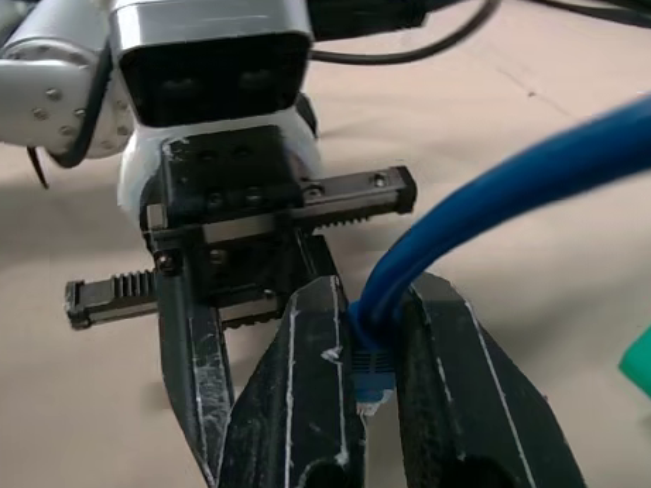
Does pixel <278, 184> lie farther from the camera than pixel <266, 436>?
Yes
Is pixel <285, 64> less than 250 mm out from the lens?
Yes
Find the depth of pixel <305, 373>. [mm] Use a full sentence.
The z-distance from the camera to pixel <305, 373> is 69 mm.
Is pixel <34, 28> farther from the camera than pixel <287, 349>?
Yes
how far apart pixel <398, 178> and pixel <34, 28>
[mm] Use a full sentence.
The Euclidean distance from pixel <398, 178> to pixel <34, 28> measures 145 mm.
Checking: how far is pixel <398, 178> from my camera right now? [mm] Use a full sentence.
The estimated depth of pixel <398, 178> from the camera is 168 mm.
